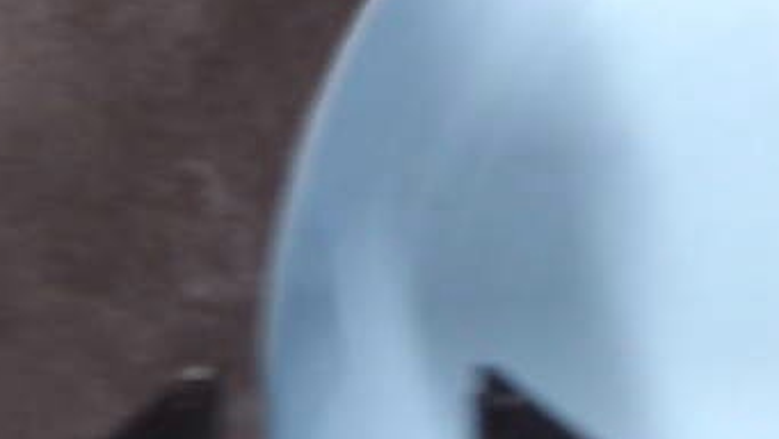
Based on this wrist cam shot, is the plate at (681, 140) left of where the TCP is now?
no
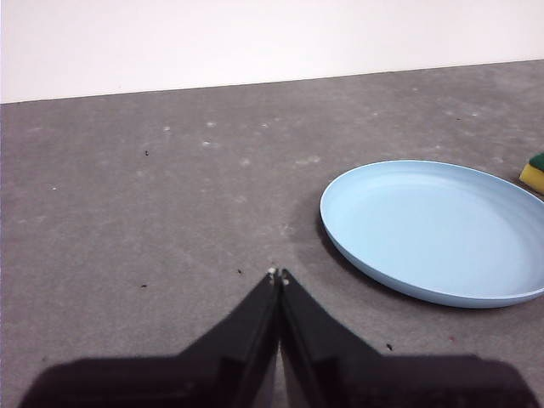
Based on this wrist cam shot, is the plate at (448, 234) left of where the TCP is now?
no
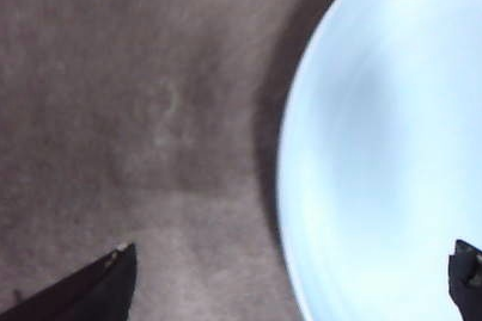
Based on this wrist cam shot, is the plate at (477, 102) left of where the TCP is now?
no
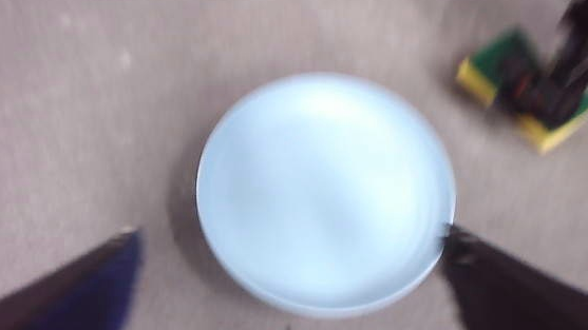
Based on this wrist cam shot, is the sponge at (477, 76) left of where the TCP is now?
no
